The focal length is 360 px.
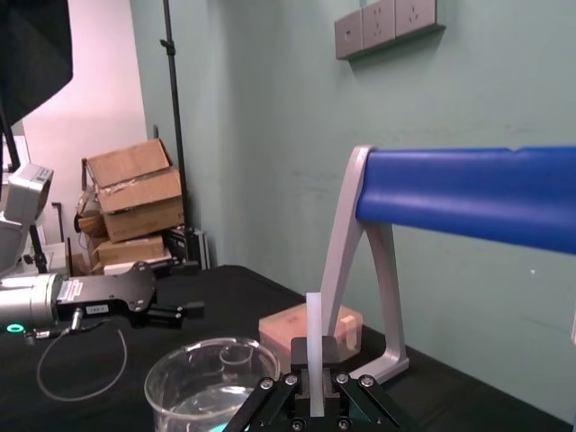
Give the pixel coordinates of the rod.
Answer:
(314, 334)

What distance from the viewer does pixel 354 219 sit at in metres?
0.348

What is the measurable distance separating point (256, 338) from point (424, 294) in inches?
16.93

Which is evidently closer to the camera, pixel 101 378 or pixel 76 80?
pixel 101 378

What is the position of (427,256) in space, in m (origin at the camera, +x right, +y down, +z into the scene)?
(0.293, 0.076, 0.759)

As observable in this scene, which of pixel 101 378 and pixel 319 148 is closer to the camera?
pixel 101 378

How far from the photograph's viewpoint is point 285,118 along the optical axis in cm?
109.9

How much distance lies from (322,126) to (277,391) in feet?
2.928

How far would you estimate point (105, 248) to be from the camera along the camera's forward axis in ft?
5.422

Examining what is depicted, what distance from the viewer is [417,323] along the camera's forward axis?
0.809 metres

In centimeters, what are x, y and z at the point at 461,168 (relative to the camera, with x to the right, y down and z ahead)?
(13.1, -4.1, 27.3)

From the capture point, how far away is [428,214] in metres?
0.288

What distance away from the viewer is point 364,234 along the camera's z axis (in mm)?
888

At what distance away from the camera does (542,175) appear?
22.9 cm

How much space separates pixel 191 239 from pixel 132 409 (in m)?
0.837

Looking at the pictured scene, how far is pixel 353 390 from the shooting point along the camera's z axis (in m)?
0.144

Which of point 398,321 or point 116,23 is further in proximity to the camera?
point 116,23

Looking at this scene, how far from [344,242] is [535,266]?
1.423 feet
